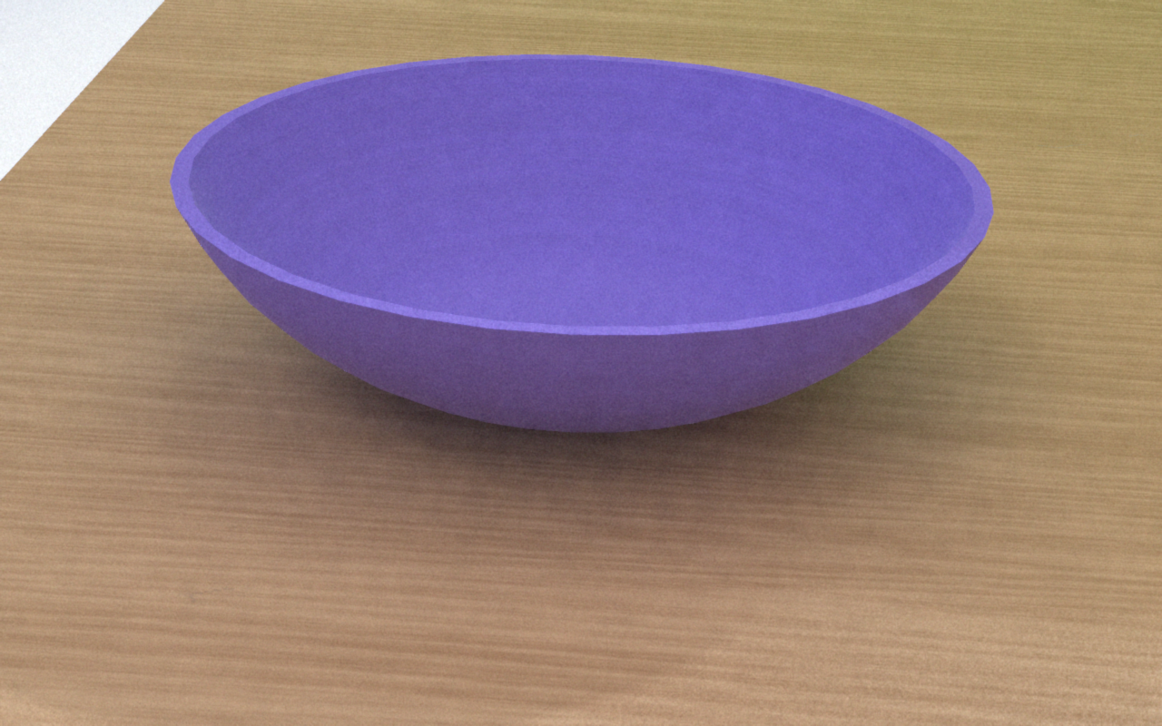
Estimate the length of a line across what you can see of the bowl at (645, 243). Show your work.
Real size ≈ 12.2 cm
Endpoints: (200, 243), (979, 243)
Apparent size = 979 - 200 = 779 px
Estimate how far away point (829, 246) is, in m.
0.422
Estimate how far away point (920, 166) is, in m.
0.415
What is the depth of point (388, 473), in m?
0.363
